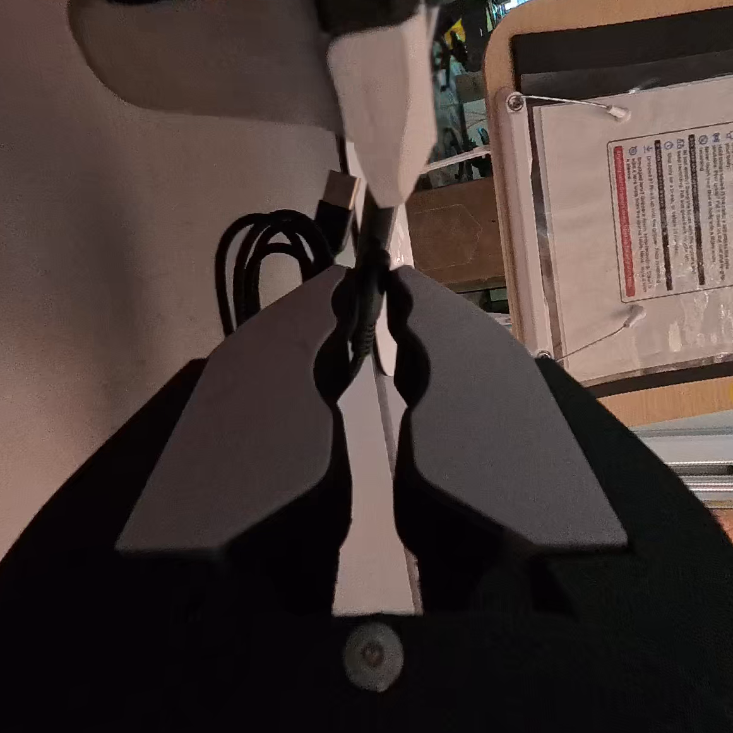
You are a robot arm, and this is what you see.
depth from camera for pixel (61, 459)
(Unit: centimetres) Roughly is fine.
17 cm
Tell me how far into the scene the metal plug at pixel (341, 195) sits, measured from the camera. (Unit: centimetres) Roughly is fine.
16 cm
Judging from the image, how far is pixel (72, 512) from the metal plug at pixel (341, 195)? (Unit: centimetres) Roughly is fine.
12 cm
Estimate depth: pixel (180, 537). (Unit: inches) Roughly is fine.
3 in
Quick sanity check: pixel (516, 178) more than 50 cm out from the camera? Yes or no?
No
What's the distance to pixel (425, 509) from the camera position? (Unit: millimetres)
74 mm
